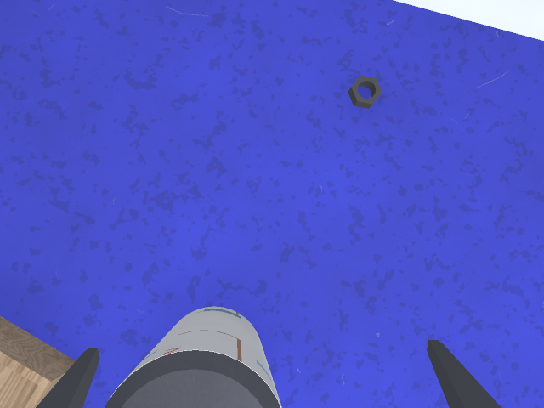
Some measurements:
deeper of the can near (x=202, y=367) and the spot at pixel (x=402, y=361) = spot at pixel (x=402, y=361)
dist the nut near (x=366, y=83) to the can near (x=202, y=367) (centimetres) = 20.4
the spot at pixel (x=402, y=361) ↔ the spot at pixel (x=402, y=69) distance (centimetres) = 17.2
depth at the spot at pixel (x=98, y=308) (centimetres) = 25.2
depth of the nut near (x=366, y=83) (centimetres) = 27.5
